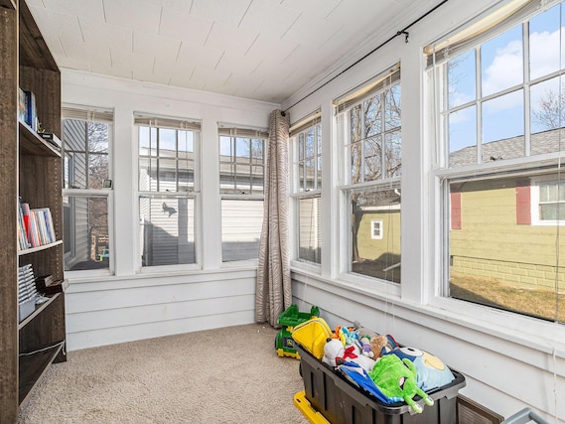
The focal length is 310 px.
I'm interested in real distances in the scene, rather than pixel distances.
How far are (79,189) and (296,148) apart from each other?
216 centimetres

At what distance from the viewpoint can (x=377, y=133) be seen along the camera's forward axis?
2.34 metres

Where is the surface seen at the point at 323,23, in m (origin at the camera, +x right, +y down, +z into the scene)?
(0.27, -1.26, 2.09)

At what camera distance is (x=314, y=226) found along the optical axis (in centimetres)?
317

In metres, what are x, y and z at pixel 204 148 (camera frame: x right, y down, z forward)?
(-0.82, -0.66, 3.24)

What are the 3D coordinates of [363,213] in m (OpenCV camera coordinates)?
(0.66, 0.02, 2.54)

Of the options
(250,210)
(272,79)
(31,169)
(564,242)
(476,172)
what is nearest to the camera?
(564,242)

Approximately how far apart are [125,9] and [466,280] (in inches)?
102

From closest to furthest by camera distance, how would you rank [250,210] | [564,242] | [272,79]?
[564,242], [272,79], [250,210]

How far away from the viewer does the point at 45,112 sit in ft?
8.01

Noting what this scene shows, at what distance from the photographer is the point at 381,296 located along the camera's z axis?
84.9 inches

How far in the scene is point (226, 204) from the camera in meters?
3.43

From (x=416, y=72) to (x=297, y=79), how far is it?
1309 millimetres

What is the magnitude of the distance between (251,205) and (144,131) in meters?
1.34

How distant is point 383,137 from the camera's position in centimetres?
228

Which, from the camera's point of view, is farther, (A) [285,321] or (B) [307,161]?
(B) [307,161]

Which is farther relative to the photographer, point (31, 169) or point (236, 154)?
point (236, 154)

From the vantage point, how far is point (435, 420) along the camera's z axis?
1406 millimetres

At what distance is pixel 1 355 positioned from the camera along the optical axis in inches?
57.5

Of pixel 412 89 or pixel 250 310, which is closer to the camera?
pixel 412 89

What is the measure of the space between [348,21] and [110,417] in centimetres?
289

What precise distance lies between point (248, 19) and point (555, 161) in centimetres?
187

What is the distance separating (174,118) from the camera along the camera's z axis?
315cm
